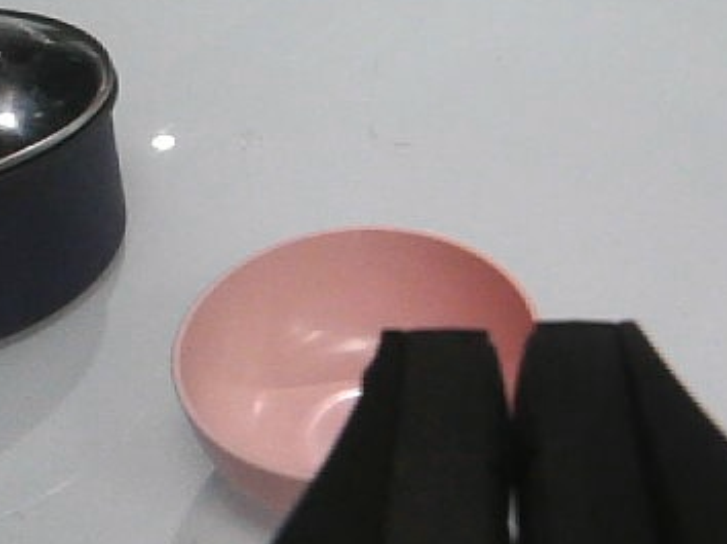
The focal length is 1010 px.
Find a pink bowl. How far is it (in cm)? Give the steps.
Pixel: (276, 345)
Edge pixels: (192, 420), (496, 266)
Apparent size = √((496 - 192)² + (420 - 266)²) = 341 px
Actual size ≈ 13.0 cm
Depth = focal length × actual size / apparent size = 1010 × 13.0 / 341 = 38.5 cm
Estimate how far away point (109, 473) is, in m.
0.386
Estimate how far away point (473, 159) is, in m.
0.592
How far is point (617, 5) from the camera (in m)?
0.800
